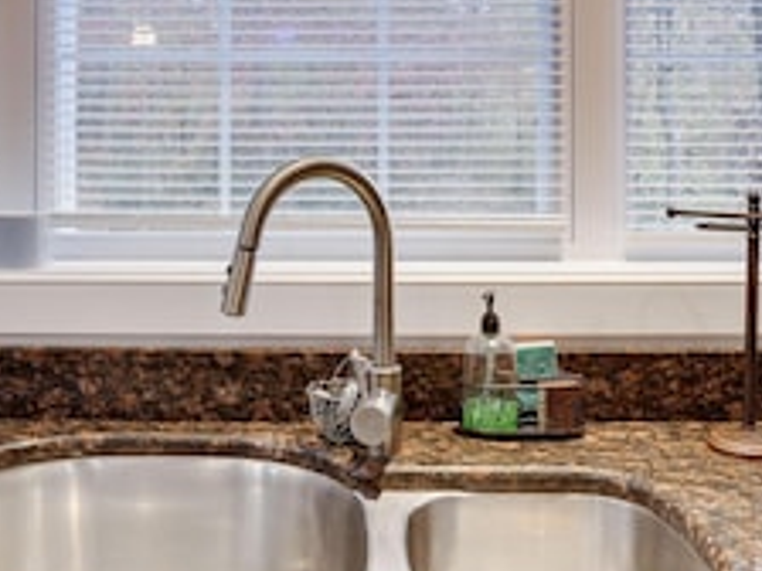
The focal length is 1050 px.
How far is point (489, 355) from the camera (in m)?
1.43
